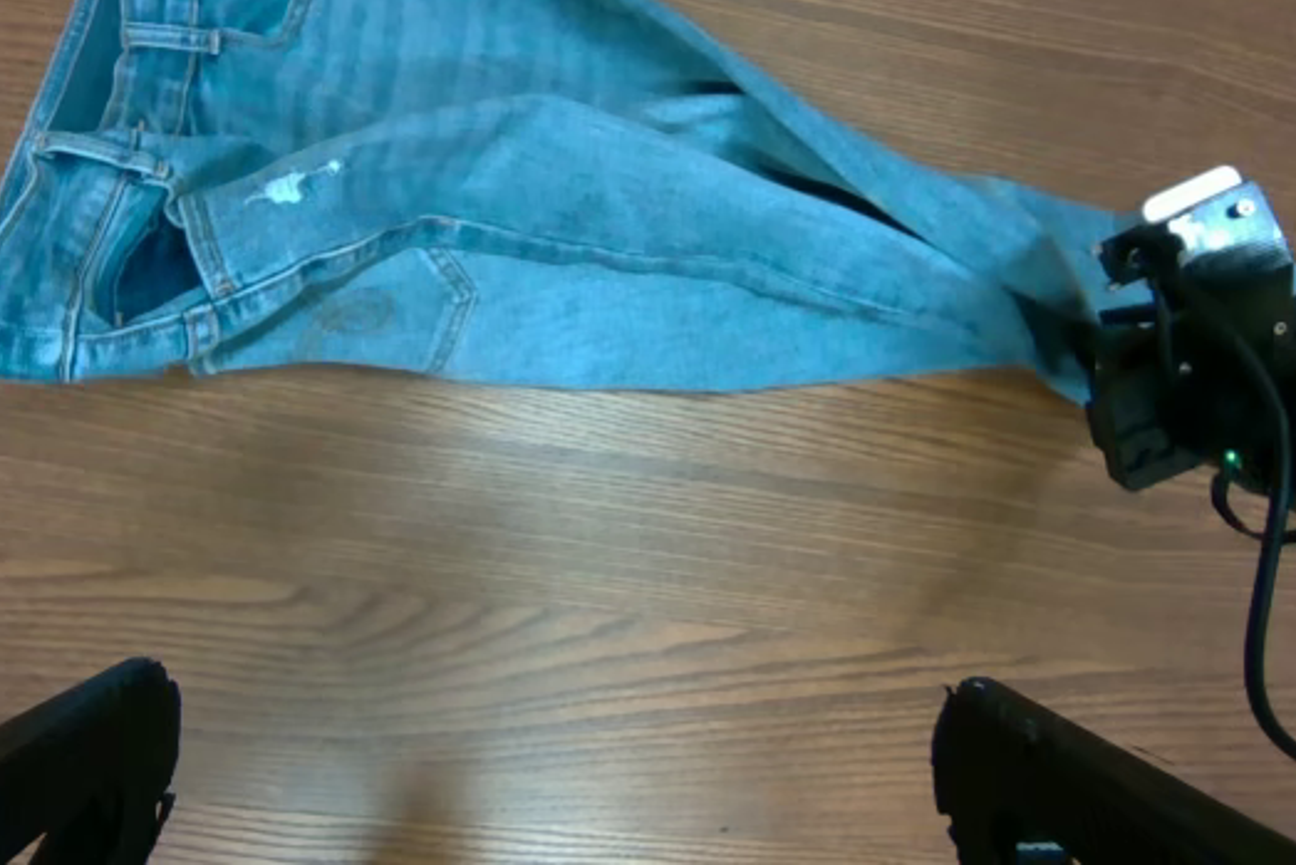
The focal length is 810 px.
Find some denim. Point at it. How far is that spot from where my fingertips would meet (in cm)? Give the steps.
Where the fingertips would meet: at (554, 706), depth: about 9.5 cm
Denim: at (457, 174), depth: about 41.4 cm
Forward = object depth - fingertip depth = 41.4 - 9.5 = 31.9 cm
Right of the fingertips: about -5.3 cm
Down from the fingertips: about -16.0 cm
Total distance = sqrt(forward^2 + right^2 + down^2) = sqrt(31.9^2 + (-5.3)^2 + (-16.0)^2) = 36.1 cm
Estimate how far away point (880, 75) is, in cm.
48.8
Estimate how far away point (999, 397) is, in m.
0.491
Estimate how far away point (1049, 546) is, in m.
0.494
